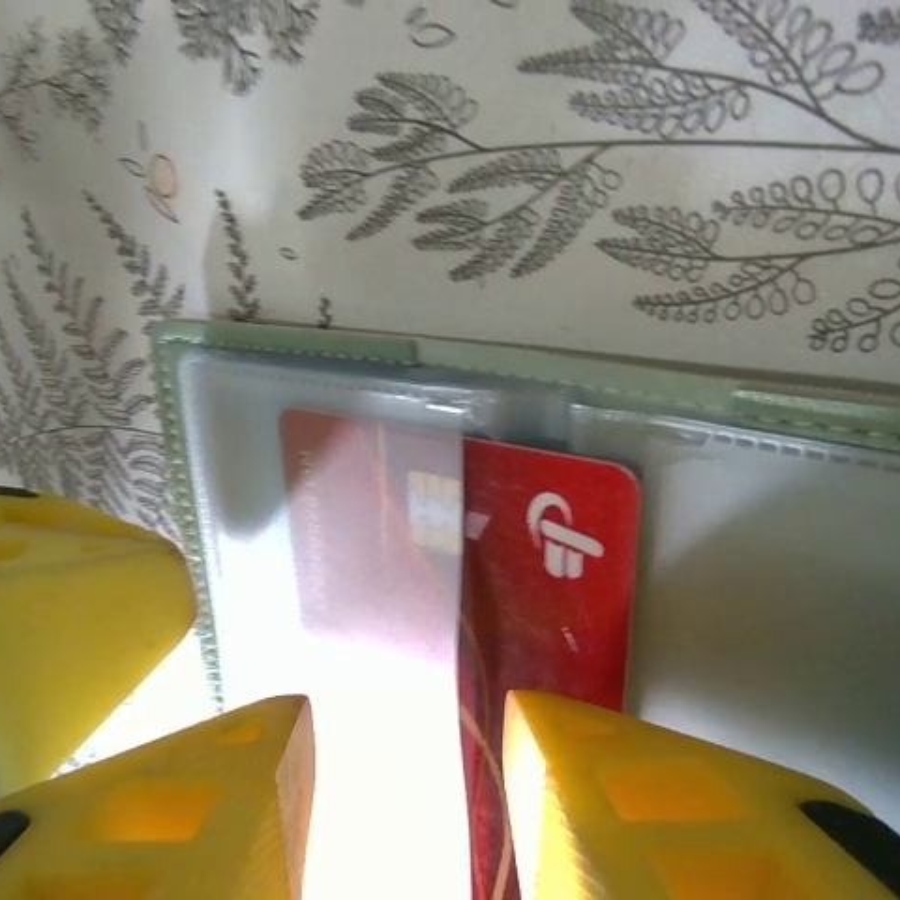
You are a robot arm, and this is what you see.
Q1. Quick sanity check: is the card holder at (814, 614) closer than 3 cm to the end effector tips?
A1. No

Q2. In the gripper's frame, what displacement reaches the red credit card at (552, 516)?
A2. 1.8 cm right, 2.5 cm up, 1.1 cm forward

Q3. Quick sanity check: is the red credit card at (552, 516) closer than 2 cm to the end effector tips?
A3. No

